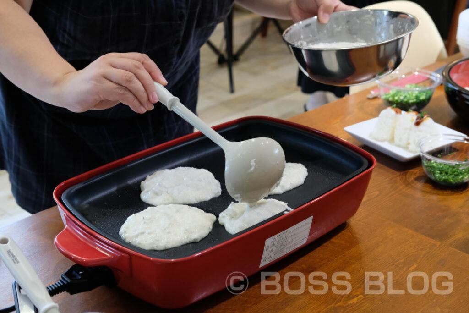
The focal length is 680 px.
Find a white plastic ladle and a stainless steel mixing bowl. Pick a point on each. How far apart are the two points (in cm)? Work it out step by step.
White plastic ladle: pixel (239, 156), depth ≈ 79.9 cm
Stainless steel mixing bowl: pixel (357, 58), depth ≈ 86.8 cm
Gap across the image ≈ 19.6 cm
Depth gap = 86.8 - 79.9 = 6.9 cm
Total distance = sqrt(gap across the image^2 + depth gap^2) = sqrt(19.6^2 + 6.9^2) = 20.8 cm
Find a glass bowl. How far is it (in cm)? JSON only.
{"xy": [408, 88], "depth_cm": 112.4}
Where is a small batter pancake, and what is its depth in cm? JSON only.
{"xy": [166, 227], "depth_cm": 77.8}
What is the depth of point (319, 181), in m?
0.88
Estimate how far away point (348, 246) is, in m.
0.81
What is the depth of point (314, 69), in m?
0.90
